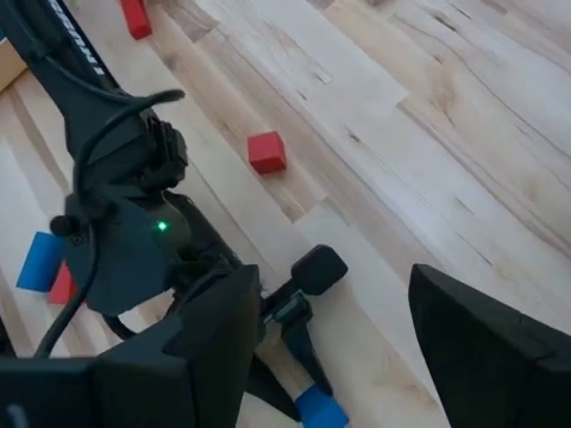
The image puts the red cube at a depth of 375mm.
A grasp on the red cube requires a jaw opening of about 36mm.
